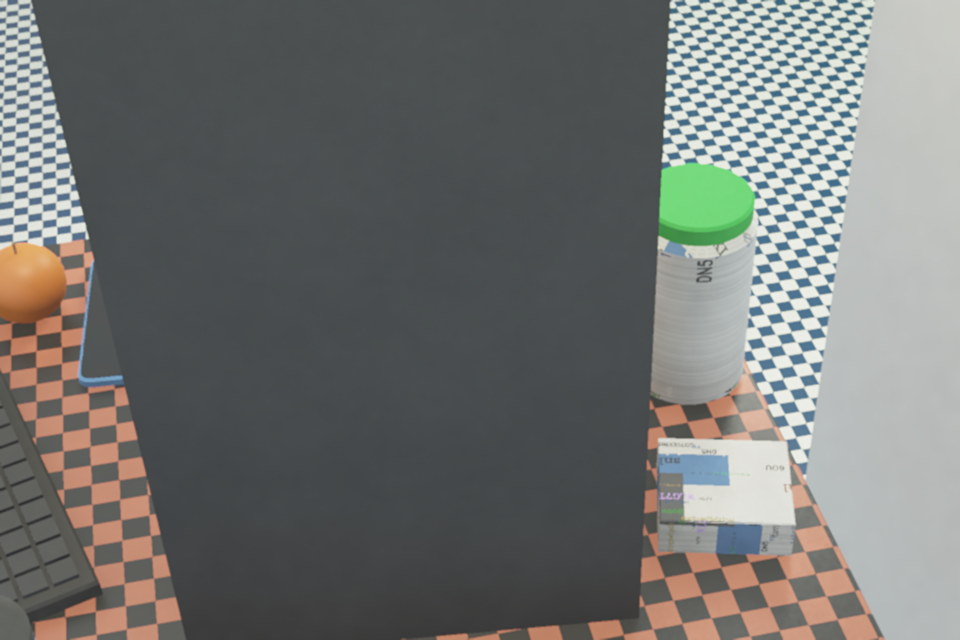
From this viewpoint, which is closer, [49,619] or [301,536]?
[301,536]

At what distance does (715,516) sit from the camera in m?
0.976

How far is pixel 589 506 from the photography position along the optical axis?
0.888 meters

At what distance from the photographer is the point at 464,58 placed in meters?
0.695

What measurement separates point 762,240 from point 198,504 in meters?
1.712

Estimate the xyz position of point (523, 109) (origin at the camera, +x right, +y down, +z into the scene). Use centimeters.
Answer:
(1.9, -9.4, 71.4)

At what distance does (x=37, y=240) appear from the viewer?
98.95 inches

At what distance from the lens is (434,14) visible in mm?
679

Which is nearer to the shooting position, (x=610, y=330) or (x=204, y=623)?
(x=610, y=330)

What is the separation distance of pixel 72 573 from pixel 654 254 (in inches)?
16.94

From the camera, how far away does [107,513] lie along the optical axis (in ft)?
3.395

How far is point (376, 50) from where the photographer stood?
0.688 meters

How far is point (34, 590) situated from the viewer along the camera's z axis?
96.6cm

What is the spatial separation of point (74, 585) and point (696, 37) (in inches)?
84.62

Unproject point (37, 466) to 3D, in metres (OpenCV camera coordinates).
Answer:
(-0.290, 0.096, 1.049)

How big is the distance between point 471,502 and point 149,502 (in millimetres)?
266

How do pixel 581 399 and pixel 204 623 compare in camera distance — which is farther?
pixel 204 623

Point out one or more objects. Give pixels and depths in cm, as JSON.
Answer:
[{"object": "jar", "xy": [702, 283], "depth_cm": 101.6}]
